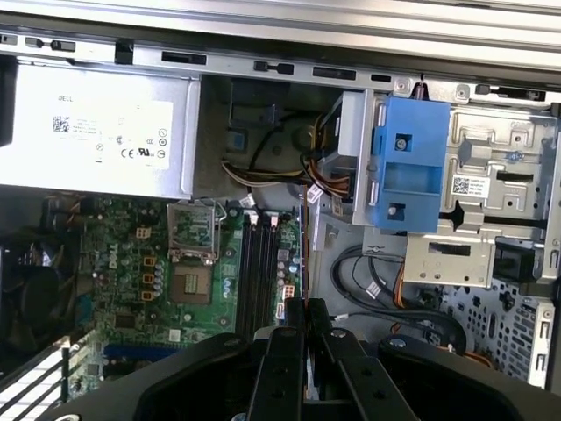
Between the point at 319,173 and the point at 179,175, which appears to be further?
the point at 319,173

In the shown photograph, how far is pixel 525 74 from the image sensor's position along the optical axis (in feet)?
0.700

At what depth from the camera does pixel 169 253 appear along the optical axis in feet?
1.189

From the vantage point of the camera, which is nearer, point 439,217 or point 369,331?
point 439,217

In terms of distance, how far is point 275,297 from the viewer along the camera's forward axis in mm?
371

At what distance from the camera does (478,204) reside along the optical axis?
0.229 metres

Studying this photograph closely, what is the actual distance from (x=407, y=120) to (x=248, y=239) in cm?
20.6

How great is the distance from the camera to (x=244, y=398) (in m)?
0.108

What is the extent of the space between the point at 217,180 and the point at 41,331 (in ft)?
0.622

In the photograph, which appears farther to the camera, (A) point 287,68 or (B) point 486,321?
(B) point 486,321

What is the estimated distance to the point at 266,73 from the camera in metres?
0.213

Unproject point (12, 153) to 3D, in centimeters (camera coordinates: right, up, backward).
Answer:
(-17.2, 3.9, -21.9)

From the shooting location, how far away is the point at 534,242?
23.6cm

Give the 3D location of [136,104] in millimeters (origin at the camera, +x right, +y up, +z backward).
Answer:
(-93, 70, -220)

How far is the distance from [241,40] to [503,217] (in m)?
0.204

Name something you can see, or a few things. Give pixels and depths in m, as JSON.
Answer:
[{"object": "motherboard", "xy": [226, 279], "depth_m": 0.370}]

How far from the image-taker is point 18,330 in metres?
0.246

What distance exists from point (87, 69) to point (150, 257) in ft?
0.654
